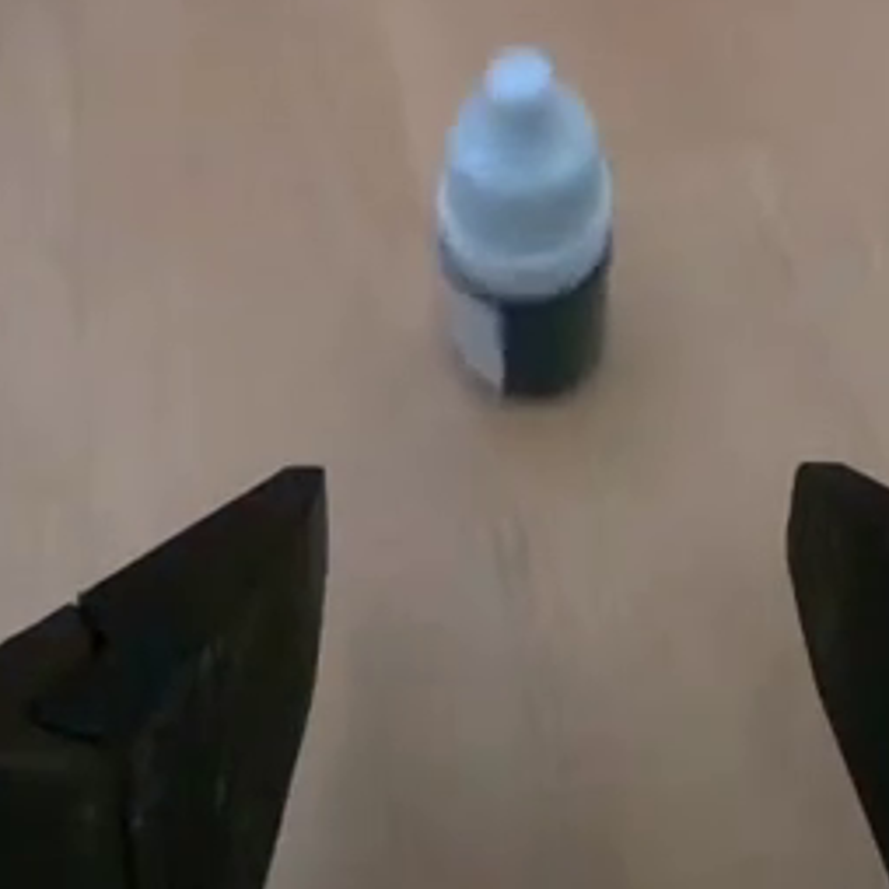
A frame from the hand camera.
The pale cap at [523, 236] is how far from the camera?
About 112 mm.
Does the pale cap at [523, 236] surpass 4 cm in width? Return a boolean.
False
